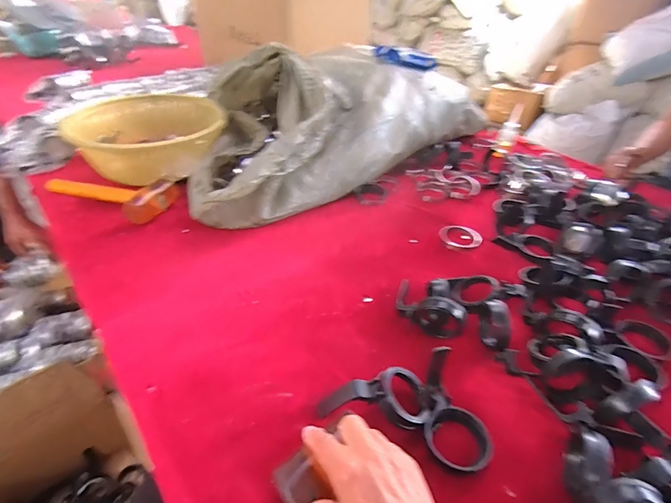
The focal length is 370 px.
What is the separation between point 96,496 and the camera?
0.989 metres

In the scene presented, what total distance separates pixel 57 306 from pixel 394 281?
1.163 m

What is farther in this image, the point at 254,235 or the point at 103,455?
the point at 103,455

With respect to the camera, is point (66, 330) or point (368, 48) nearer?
point (66, 330)

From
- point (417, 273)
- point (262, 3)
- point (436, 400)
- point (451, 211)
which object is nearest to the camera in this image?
point (436, 400)

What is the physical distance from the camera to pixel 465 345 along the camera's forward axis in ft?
1.794

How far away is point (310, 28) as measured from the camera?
1.545 m

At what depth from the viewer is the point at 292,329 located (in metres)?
0.570

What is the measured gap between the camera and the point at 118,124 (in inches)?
44.10

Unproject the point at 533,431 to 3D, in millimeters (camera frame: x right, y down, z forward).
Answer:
(241, 219, 451)

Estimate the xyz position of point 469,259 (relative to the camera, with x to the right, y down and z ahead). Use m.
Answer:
(0.258, 0.016, 0.716)

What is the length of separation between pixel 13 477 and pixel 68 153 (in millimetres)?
825

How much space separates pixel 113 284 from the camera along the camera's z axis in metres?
0.598

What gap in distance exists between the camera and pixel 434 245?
2.444ft

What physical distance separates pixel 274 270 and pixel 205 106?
84.8 cm

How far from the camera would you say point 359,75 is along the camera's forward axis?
1.226 meters

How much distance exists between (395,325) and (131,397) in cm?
37.4

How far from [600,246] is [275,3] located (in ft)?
4.486

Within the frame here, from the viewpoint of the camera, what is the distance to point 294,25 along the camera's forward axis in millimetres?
1476

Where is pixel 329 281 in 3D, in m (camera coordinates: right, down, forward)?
(-0.011, 0.053, 0.653)

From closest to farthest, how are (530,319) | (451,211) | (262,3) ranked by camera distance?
(530,319) → (451,211) → (262,3)

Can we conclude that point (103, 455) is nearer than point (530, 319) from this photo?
No

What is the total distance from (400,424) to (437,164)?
0.775 meters
